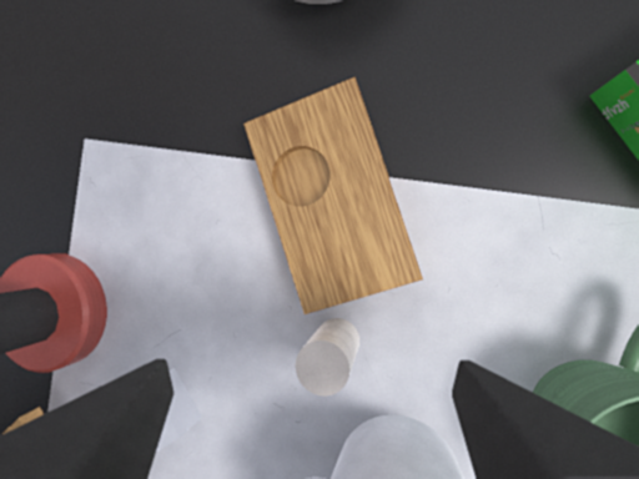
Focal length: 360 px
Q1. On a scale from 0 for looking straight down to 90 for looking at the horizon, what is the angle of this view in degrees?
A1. 12 degrees

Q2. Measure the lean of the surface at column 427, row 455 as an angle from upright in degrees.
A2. 4 degrees

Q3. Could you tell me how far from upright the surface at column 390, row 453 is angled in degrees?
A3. 3 degrees

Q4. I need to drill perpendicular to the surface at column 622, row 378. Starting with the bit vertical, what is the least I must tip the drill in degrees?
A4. 84 degrees

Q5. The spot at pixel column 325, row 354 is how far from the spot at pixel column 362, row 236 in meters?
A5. 0.07 metres

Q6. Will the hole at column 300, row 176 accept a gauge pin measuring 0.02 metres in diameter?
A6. yes

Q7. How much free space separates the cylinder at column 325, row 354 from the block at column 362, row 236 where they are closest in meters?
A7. 0.01 metres

